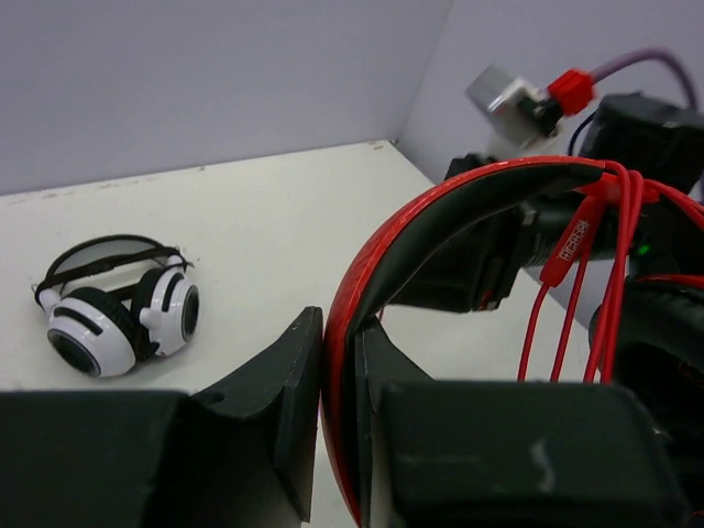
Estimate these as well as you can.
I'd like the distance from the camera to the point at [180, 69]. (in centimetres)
62.3 centimetres.
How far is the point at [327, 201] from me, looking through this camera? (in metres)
0.786 metres.
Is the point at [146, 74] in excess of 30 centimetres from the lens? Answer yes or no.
Yes.
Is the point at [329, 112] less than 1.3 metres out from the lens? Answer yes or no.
Yes.
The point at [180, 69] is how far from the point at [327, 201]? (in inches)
12.2 inches.
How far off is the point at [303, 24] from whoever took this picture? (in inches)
27.0 inches.
